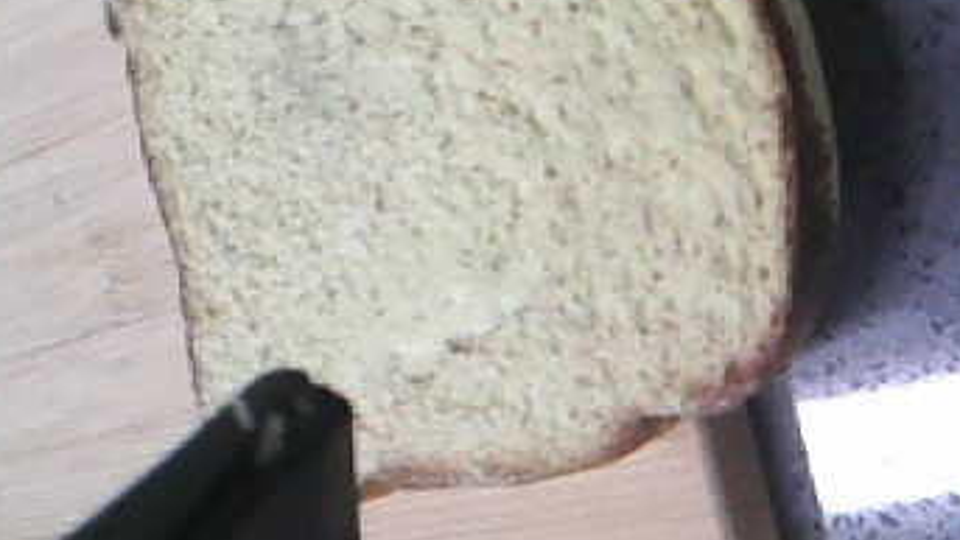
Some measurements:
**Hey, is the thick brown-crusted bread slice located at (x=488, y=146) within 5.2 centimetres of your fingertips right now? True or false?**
false

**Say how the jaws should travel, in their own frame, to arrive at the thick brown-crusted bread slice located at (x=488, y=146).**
3.5 centimetres left, 2.2 centimetres down, 11.9 centimetres forward

